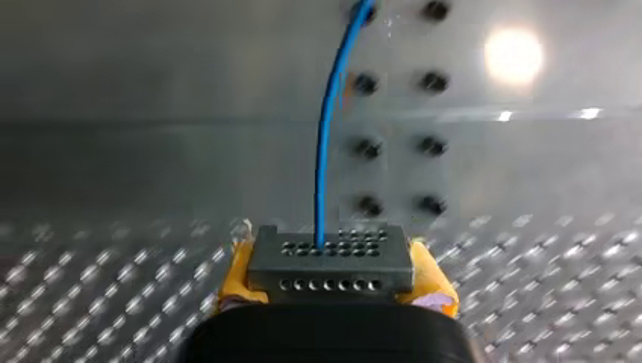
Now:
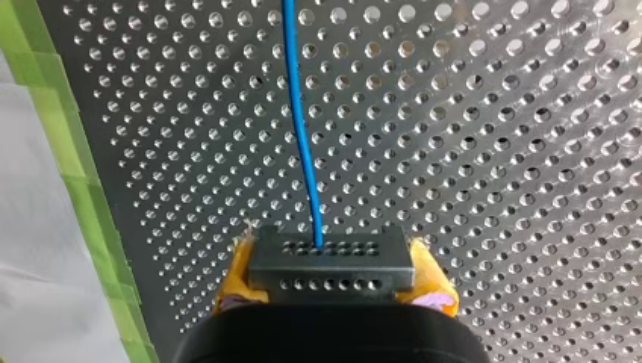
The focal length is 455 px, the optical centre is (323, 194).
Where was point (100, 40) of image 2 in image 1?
out of view
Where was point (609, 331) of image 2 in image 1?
out of view
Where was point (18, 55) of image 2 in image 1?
out of view
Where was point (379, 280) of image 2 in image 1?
moved
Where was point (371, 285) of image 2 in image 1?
moved
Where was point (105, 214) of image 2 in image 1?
out of view
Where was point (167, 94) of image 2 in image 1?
out of view
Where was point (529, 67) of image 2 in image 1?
out of view
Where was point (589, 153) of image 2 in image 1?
out of view
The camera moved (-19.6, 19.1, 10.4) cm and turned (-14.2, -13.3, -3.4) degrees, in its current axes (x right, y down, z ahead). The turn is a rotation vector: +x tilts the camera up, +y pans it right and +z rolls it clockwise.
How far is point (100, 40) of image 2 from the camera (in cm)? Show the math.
In image 1: out of view, so can't triangulate
Estimated depth ≈ 32.1 cm
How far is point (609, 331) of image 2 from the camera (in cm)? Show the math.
In image 1: out of view, so can't triangulate
Estimated depth ≈ 34.5 cm
